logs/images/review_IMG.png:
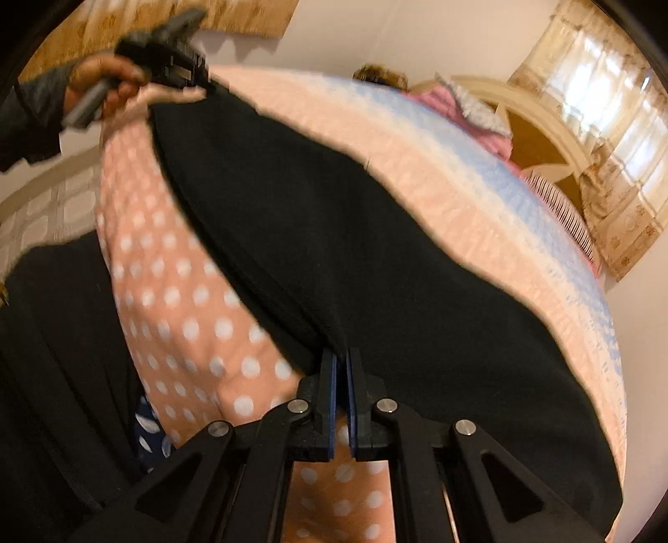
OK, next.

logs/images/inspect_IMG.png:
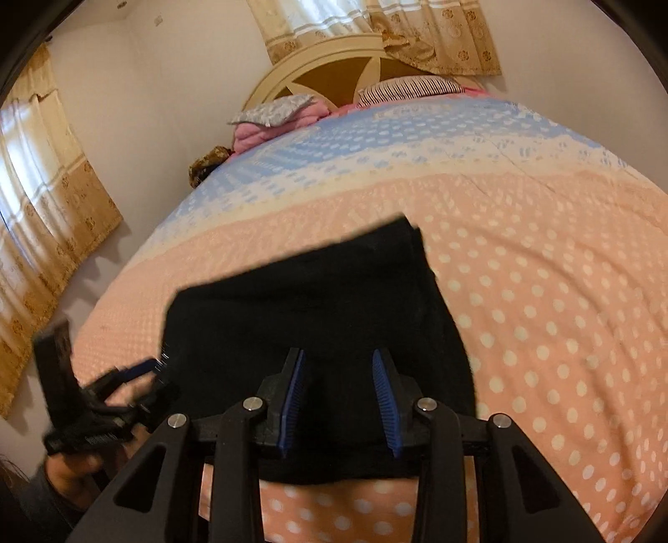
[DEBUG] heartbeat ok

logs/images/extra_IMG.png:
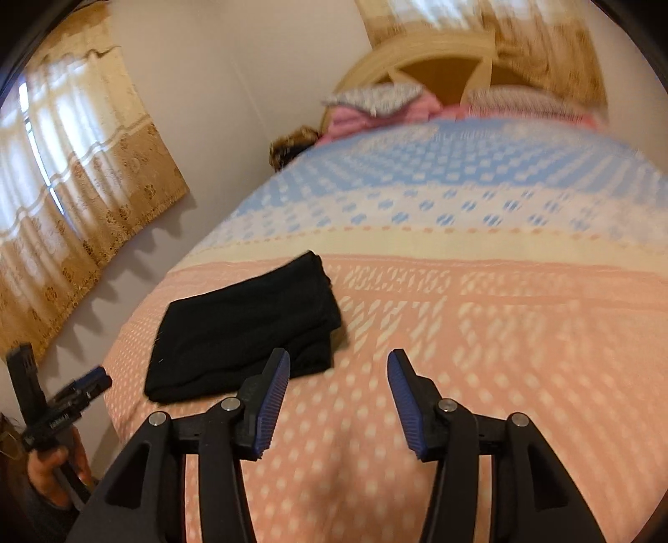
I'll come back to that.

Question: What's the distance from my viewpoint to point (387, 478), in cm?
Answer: The distance between the lens and point (387, 478) is 14.2 centimetres.

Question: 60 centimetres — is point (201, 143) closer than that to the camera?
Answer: No

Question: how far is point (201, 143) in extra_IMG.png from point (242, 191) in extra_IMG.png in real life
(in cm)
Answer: distance from point (242, 191) in extra_IMG.png to point (201, 143) in extra_IMG.png is roughly 48.0 centimetres

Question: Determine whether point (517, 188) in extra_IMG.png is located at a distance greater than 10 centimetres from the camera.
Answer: Yes

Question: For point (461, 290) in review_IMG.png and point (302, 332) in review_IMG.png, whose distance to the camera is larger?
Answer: Seen from the camera, of point (461, 290) in review_IMG.png and point (302, 332) in review_IMG.png the further one is point (461, 290) in review_IMG.png.

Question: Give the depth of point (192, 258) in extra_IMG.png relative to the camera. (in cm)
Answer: The camera is separated from point (192, 258) in extra_IMG.png by 60.9 centimetres.

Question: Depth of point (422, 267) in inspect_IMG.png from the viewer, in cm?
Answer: The distance between the lens and point (422, 267) in inspect_IMG.png is 17.2 centimetres.

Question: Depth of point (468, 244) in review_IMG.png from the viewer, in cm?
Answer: Along the camera's viewing axis, point (468, 244) in review_IMG.png is 25.9 centimetres out.

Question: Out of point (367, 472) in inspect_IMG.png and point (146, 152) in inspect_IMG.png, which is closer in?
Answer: Of point (367, 472) in inspect_IMG.png and point (146, 152) in inspect_IMG.png, the shallower in depth is point (367, 472) in inspect_IMG.png.

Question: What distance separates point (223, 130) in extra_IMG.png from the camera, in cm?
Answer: Measured from the camera, point (223, 130) in extra_IMG.png is 142.7 centimetres away.

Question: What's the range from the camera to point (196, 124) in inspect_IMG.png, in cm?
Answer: Point (196, 124) in inspect_IMG.png appears at a camera distance of 155.5 centimetres.

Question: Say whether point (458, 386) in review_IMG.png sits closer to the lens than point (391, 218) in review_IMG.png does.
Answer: Yes

